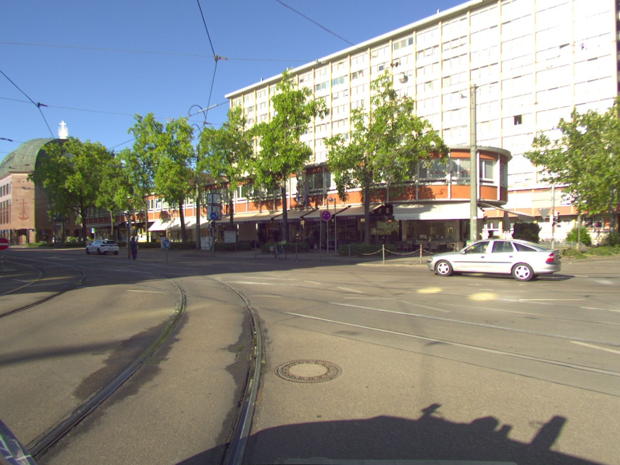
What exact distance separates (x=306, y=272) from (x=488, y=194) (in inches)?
636

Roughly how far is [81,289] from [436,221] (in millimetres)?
23123

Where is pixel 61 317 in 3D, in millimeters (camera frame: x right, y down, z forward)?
(-7419, 2455, 11306)

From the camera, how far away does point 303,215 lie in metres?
37.7

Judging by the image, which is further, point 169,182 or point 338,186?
point 169,182

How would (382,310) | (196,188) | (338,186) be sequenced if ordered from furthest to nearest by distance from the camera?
(196,188) → (338,186) → (382,310)

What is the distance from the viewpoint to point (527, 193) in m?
55.4

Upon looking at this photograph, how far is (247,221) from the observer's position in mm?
43392

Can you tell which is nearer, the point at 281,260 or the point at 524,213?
the point at 281,260

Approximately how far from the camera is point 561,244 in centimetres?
5453

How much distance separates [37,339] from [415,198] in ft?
86.9

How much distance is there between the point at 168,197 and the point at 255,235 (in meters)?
11.0

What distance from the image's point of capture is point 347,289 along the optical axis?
15978mm

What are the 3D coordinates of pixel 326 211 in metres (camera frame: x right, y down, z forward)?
(1.46, -1.89, 35.81)

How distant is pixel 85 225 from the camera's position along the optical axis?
7497cm

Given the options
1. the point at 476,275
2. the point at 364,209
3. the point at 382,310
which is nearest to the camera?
the point at 382,310

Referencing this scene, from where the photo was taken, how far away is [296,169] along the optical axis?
33.0 m

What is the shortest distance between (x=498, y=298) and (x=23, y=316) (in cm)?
1498

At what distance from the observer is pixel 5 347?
26.0ft

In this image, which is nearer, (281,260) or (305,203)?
(281,260)

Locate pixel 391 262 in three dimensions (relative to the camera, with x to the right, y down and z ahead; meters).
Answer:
(5.67, 1.98, 27.03)

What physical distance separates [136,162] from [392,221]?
36.2 meters

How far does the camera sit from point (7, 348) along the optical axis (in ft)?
25.8
